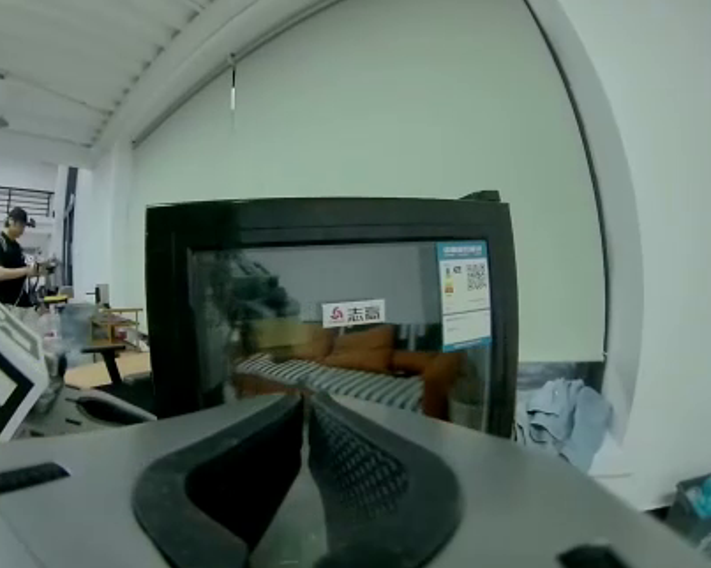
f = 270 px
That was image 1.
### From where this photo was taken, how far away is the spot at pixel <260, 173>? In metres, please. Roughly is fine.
1.3 m

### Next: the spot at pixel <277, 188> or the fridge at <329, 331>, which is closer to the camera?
the fridge at <329, 331>

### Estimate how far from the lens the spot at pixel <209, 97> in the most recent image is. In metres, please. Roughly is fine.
1.5 m

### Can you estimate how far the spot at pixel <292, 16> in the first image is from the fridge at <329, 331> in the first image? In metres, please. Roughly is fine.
1.9 m

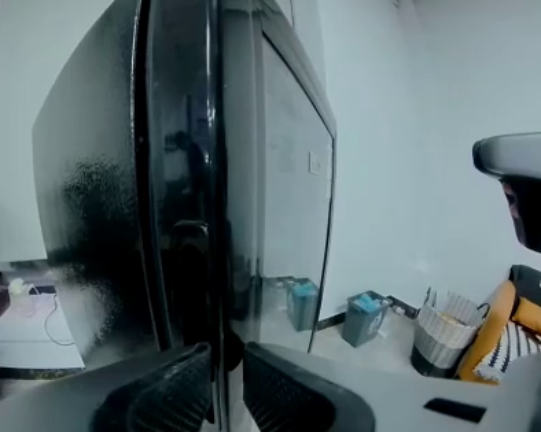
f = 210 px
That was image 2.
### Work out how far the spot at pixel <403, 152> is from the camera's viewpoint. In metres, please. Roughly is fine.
1.4 m

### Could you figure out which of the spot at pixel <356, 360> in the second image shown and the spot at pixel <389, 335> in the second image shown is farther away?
the spot at pixel <389, 335> in the second image shown

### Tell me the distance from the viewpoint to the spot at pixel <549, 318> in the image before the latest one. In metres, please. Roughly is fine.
0.9 m

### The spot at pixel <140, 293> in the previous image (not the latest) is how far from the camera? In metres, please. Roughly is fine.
2.1 m

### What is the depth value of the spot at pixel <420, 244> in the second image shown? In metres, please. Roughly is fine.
1.7 m

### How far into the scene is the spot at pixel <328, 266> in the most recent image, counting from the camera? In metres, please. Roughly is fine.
1.2 m

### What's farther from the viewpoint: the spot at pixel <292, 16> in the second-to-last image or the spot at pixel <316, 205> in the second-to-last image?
the spot at pixel <292, 16> in the second-to-last image

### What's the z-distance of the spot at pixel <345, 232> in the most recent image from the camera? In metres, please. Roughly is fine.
1.2 m

